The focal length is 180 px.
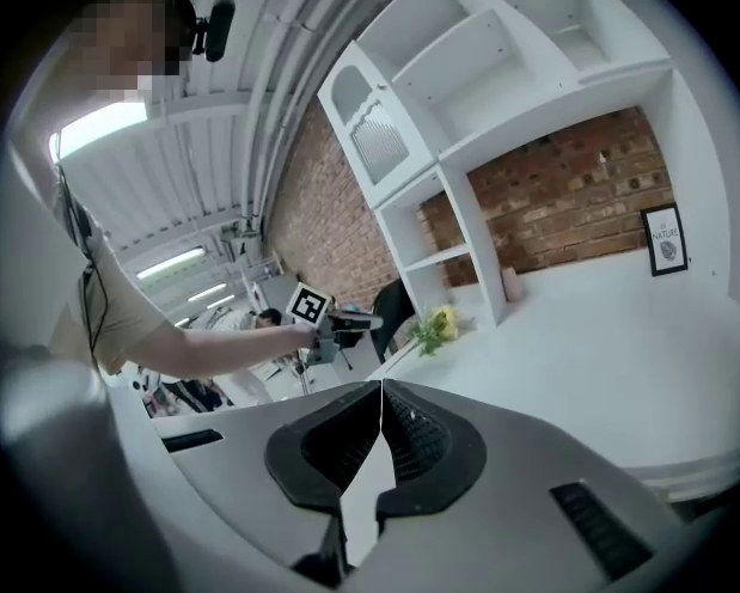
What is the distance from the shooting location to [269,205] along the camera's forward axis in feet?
7.21

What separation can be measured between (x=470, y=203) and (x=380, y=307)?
446mm

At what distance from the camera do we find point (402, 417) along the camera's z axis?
8.5cm

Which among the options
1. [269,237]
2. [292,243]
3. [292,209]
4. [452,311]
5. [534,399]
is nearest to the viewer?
[534,399]

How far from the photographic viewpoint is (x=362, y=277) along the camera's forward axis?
1353 mm

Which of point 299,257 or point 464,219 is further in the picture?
point 299,257

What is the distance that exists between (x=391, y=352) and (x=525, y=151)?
139.3 cm

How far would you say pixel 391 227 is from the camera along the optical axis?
0.63m

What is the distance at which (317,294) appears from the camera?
12.83 inches

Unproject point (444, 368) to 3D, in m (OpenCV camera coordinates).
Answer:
(0.184, 0.183, 0.414)

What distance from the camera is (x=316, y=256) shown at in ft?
5.88

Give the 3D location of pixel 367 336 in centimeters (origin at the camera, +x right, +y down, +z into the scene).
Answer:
(-1.8, 28.1, 124.4)

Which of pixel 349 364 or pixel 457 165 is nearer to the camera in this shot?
pixel 457 165

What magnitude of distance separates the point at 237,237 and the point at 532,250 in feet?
11.89

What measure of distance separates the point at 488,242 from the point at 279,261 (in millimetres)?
2986

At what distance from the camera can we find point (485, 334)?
1.491 ft

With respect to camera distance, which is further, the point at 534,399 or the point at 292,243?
the point at 292,243

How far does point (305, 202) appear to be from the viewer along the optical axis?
154.5 cm

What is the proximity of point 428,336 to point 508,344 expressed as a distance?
0.727ft

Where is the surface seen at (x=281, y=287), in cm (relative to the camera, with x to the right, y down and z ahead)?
(-114.3, -11.3, 221.1)

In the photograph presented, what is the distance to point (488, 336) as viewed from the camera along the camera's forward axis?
1.440ft

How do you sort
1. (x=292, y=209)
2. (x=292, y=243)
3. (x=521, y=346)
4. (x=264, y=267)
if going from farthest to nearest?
1. (x=264, y=267)
2. (x=292, y=243)
3. (x=292, y=209)
4. (x=521, y=346)

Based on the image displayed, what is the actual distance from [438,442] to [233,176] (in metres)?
2.85
